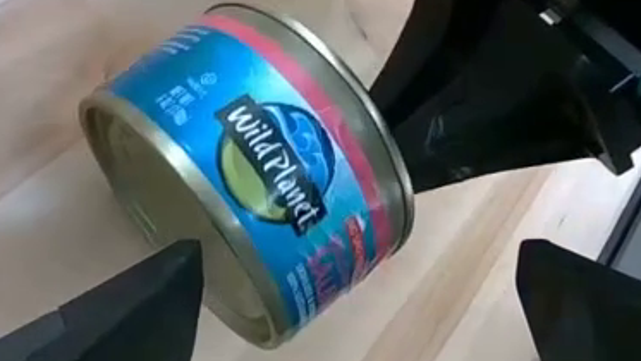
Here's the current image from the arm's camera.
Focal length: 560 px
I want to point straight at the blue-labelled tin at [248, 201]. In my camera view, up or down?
up
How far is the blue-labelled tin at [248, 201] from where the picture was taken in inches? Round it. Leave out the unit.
4
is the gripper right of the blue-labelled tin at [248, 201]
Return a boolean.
True
